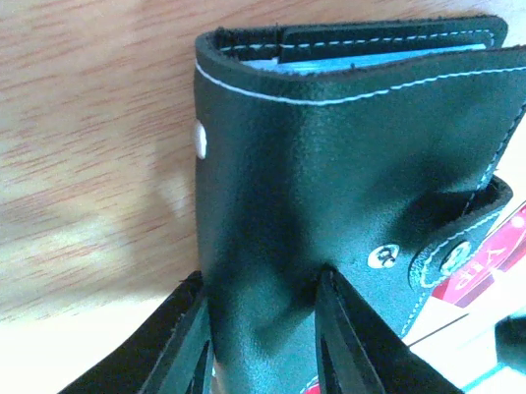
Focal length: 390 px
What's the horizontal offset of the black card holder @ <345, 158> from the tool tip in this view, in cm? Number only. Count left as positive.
-1.3
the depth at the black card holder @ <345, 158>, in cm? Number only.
6.4
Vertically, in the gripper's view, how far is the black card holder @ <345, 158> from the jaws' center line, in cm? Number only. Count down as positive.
-4.4
